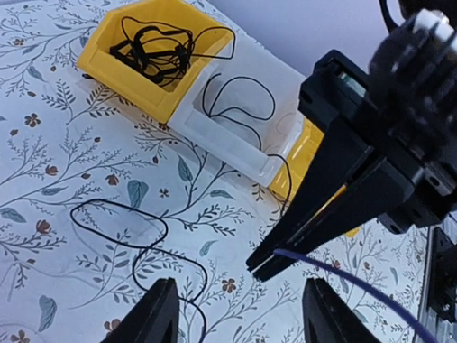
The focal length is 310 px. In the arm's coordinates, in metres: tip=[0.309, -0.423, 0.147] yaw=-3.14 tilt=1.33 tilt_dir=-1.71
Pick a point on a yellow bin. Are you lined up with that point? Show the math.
Yellow bin: at (168, 9)
Spot straight below the gripper: (141, 341)
Offset right in the picture ≈ -0.073 m, ignoring height (the point only appears right of the landing spot because of the viewpoint)
Offset up in the picture ≈ 0.371 m
Picture right, in the arm's axes = (cos(yaw), sin(yaw)) = (cos(-3.14), sin(-3.14)) = (-1.000, -0.002)
Picture up, in the arm's axes = (-sin(yaw), cos(yaw)) = (0.002, -1.000)
Move = offset right × picture right + offset up × picture up = -0.073 × (-1.000, -0.002) + 0.371 × (0.002, -1.000) = (0.074, -0.371) m
Goal = tip + move = (0.309, -0.423) + (0.074, -0.371) = (0.383, -0.794) m
Length of the move = √(0.074² + (-0.371)²) = 0.378 m
Lined up (within 0.02 m)? 0.378 ≥ 0.02, so no
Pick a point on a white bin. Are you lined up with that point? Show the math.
White bin: at (232, 143)
Spot straight below the gripper: (141, 341)
Offset right in the picture ≈ 0.045 m
Offset up in the picture ≈ 0.188 m
Picture right, in the arm's axes = (cos(yaw), sin(yaw)) = (cos(-3.14), sin(-3.14)) = (-1.000, -0.002)
Picture up, in the arm's axes = (-sin(yaw), cos(yaw)) = (0.002, -1.000)
Move = offset right × picture right + offset up × picture up = 0.045 × (-1.000, -0.002) + 0.188 × (0.002, -1.000) = (-0.045, -0.188) m
Goal = tip + move = (0.309, -0.423) + (-0.045, -0.188) = (0.264, -0.611) m
Length of the move = √((-0.045)² + (-0.188)²) = 0.193 m
Lined up (within 0.02 m)? 0.193 ≥ 0.02, so no
